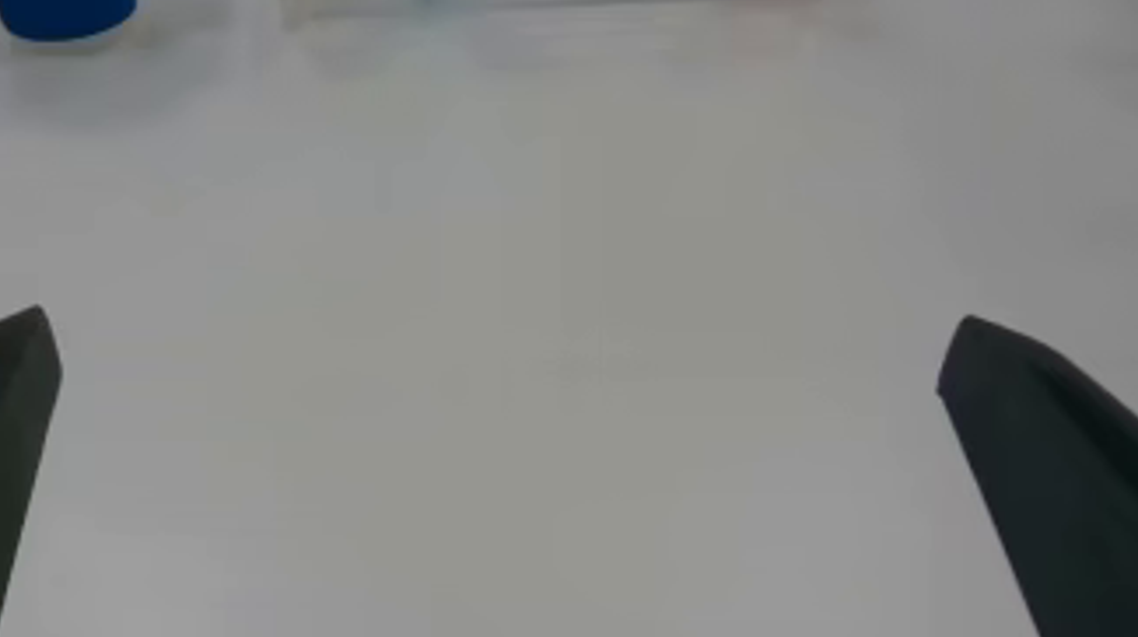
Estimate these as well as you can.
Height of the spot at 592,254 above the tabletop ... 0 centimetres
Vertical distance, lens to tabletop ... 23 centimetres
